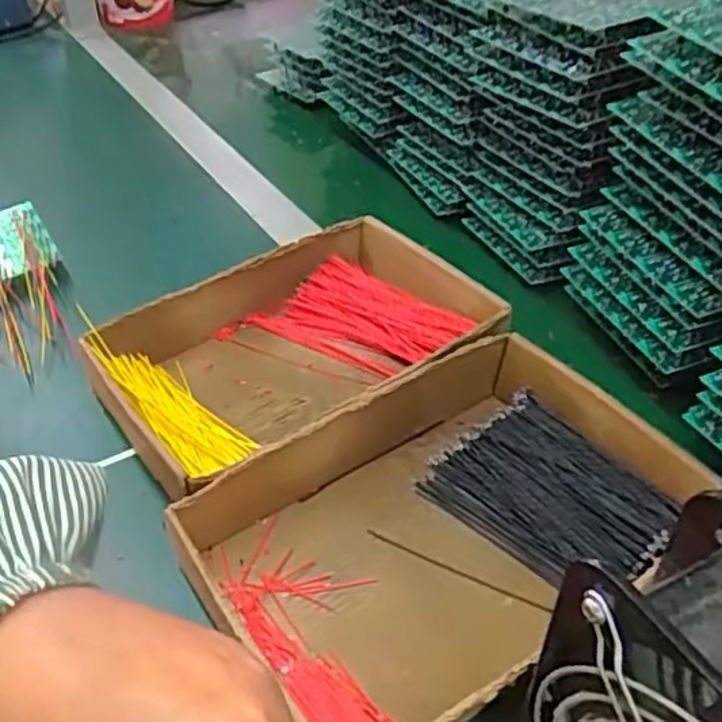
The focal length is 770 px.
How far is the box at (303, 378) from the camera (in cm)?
48.1
